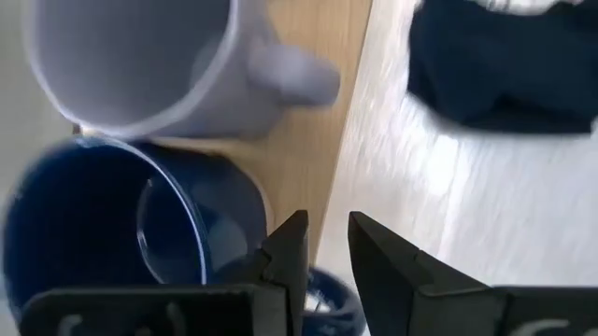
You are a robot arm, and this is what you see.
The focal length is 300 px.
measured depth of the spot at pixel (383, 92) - 12.7 inches
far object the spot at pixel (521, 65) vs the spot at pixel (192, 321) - the spot at pixel (521, 65)
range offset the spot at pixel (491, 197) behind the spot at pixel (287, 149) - 4.2 inches
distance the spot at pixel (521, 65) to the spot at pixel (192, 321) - 12.6 inches
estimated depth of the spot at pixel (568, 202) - 11.1 inches
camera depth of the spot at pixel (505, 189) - 11.6 inches
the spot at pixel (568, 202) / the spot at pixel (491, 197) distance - 2.6 inches
